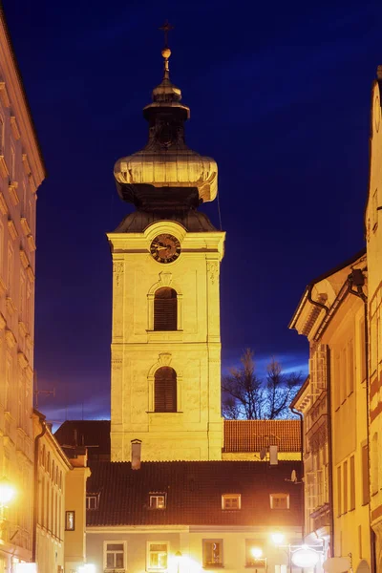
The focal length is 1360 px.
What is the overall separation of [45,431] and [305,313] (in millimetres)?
10534

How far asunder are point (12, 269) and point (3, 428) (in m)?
4.53

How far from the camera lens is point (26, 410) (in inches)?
1479

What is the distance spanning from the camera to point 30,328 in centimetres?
3869

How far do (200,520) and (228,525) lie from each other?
5.09 feet

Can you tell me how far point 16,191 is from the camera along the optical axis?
33812 millimetres

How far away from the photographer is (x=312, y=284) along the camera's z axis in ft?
142

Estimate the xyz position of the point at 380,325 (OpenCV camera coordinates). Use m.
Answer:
(3.66, 0.75, 26.19)

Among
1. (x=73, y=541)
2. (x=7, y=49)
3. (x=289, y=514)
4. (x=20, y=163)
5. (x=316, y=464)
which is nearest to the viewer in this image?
(x=7, y=49)

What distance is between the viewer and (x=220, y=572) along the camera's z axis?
70312 mm

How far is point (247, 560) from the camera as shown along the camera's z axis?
233 feet

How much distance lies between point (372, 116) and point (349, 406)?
9.50 meters

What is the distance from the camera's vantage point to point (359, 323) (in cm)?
3170

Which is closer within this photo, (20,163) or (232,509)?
(20,163)

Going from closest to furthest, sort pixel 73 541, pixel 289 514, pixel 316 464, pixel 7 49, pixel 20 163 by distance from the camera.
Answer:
pixel 7 49, pixel 20 163, pixel 316 464, pixel 73 541, pixel 289 514

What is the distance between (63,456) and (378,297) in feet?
99.0

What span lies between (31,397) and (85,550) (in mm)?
28755

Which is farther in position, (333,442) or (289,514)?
(289,514)

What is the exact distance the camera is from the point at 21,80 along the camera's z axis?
31.9 meters

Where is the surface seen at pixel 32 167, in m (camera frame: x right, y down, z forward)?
(-4.50, -3.39, 38.62)

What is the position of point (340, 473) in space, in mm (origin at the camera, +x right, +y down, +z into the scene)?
(4069, 5083, 36906)

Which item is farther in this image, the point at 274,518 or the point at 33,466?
the point at 274,518

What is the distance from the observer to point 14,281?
112ft
